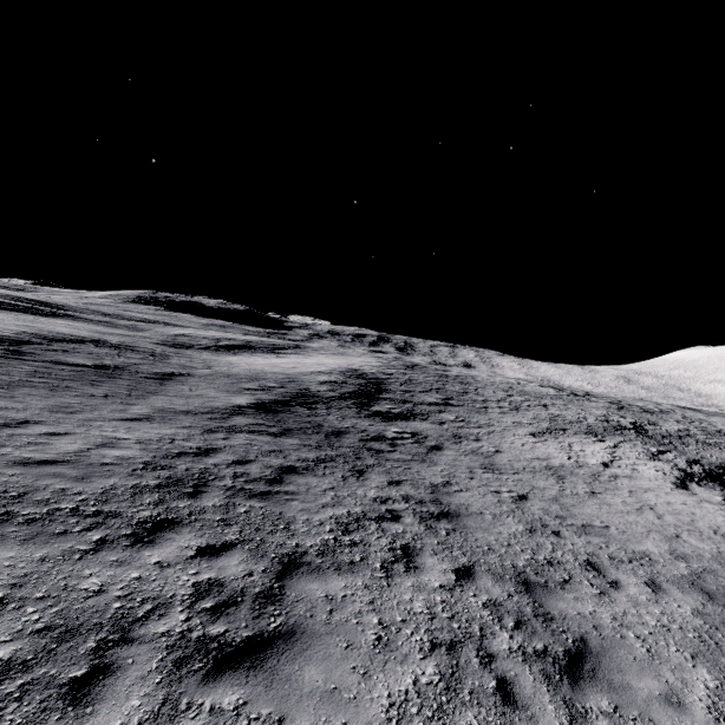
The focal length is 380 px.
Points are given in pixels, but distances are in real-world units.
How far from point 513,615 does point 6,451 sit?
9.36 meters

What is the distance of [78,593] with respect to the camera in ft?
13.9

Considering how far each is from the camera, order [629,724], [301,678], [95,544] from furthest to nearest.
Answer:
[95,544], [629,724], [301,678]

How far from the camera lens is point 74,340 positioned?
74.2ft

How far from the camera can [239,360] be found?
30.1 meters

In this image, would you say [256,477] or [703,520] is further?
[703,520]

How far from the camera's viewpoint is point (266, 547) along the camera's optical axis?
600cm

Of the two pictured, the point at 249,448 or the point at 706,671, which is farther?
the point at 249,448

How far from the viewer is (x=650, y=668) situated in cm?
508

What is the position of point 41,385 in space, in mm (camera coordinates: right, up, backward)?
(-10430, -781, -12417)

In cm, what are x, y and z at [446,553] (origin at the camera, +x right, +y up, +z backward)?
(159, -359, -708)

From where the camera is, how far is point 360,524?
7.54 meters

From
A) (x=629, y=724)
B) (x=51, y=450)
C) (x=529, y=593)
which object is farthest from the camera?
(x=51, y=450)

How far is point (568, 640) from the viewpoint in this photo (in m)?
5.29

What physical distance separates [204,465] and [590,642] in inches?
310

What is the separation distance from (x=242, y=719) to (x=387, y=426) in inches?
558

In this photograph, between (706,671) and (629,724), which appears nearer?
(629,724)

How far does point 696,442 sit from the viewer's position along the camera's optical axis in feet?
83.4

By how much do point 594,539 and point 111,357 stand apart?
2194 centimetres

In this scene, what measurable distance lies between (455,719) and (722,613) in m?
6.49

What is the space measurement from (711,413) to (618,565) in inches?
2267

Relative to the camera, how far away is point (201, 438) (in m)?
10.8

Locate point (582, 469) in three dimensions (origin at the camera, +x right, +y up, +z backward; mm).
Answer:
(9428, -4611, -16093)
